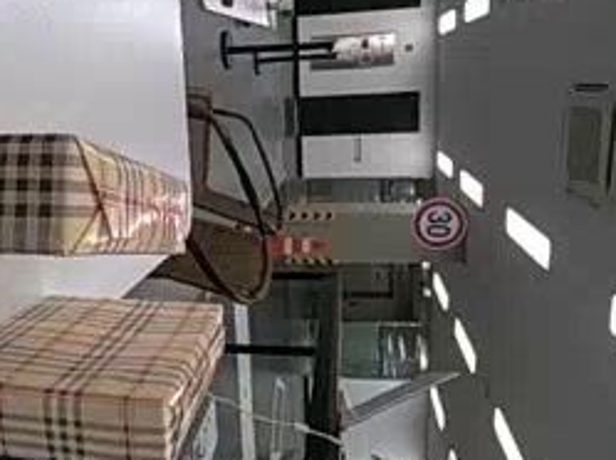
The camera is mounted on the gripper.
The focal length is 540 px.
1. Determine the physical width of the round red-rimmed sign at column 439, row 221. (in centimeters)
About 43.4 cm, judging by the image.
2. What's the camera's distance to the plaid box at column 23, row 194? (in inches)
Approximately 5.0 in.
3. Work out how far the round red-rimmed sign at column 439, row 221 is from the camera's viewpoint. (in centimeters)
The camera is 464.9 cm from the round red-rimmed sign at column 439, row 221.
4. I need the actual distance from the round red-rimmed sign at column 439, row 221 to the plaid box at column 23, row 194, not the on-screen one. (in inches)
It comes to 192.5 in.
